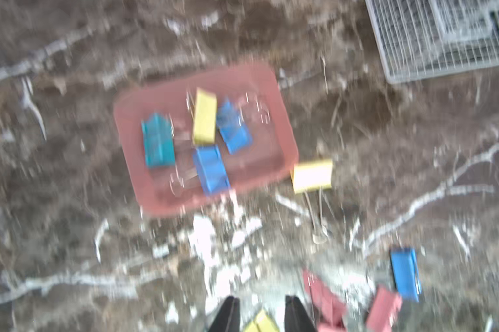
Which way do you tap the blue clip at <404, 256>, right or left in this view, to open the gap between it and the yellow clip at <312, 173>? Right.
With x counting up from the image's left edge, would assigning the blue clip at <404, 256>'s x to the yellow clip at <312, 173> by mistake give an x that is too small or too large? Too large.
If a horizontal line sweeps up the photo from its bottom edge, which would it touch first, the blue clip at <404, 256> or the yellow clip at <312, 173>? The blue clip.
